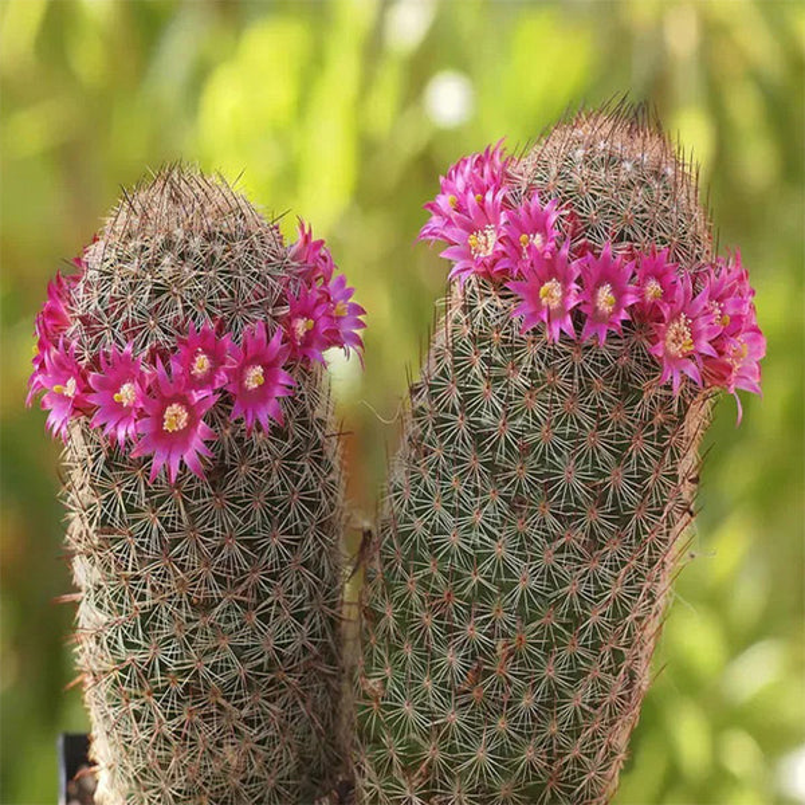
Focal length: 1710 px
A straight line from the cluster of pink flowers near x=597, y=281 to the pink flower near x=684, y=334 would be 0.7 in long.
Measured from the camera, the cluster of pink flowers near x=597, y=281 is 11.9 in away.
The segment joining the point at x=625, y=216 and the point at x=301, y=511 has a length of 3.3 in.
Relative to the camera, the pink flower near x=684, y=334 sits at a depth of 12.0 in.
In this image, the depth of the point at x=485, y=384 is roughly 12.2 in.
